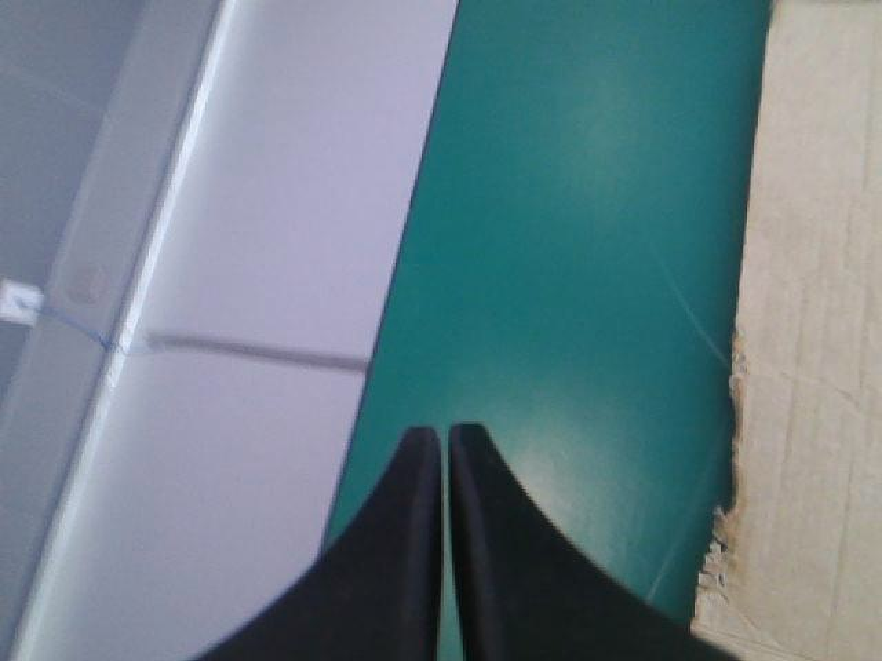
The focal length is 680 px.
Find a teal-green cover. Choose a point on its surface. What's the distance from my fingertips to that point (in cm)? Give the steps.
Where the fingertips would meet: pixel (444, 475), depth: about 12.0 cm
Teal-green cover: pixel (558, 316), depth: about 32.7 cm
Ahead = object depth - fingertip depth = 32.7 - 12.0 = 20.7 cm
Right of the fingertips: about 5.8 cm
Down from the fingertips: about -2.2 cm
Distance = sqrt(ahead^2 + right^2 + down^2) = sqrt(20.7^2 + 5.8^2 + (-2.2)^2) = 21.6 cm
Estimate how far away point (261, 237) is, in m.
0.46
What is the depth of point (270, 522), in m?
0.39
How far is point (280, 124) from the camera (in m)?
0.48
